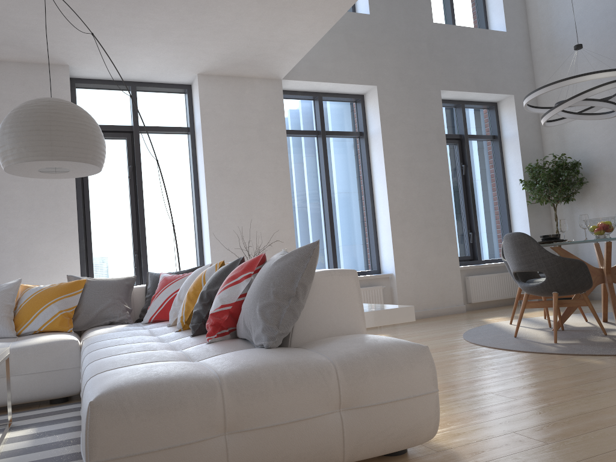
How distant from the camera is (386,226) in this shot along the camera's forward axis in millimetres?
6786

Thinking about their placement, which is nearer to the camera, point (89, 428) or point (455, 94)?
point (89, 428)

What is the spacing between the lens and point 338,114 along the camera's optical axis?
710cm

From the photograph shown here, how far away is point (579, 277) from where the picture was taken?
418 centimetres

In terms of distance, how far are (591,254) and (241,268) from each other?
6218 mm

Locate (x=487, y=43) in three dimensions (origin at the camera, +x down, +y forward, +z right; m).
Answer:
(-2.69, 7.64, 2.57)

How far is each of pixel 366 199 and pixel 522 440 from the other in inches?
204

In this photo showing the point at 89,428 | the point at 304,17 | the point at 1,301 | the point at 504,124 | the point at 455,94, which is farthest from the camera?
the point at 504,124

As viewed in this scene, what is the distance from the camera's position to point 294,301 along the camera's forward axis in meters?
2.20

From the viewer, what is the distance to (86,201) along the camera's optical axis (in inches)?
225

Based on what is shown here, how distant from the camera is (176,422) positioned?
1.63 metres

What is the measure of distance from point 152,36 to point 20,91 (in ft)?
4.78

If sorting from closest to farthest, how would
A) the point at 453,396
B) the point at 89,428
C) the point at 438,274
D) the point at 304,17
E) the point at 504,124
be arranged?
the point at 89,428
the point at 453,396
the point at 304,17
the point at 438,274
the point at 504,124

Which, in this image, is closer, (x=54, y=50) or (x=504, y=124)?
(x=54, y=50)

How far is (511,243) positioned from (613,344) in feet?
3.39

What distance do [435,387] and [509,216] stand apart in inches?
254

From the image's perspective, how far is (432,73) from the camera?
7200mm

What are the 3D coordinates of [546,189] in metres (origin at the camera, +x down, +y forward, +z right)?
(-0.58, 7.48, 3.35)

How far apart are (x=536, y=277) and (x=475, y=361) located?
138 cm

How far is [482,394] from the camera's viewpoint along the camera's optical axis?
9.21ft

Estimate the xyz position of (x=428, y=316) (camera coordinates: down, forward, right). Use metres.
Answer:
(1.09, 6.76, 1.53)

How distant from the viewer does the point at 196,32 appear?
4.93 metres

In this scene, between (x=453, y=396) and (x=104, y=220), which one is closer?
(x=453, y=396)
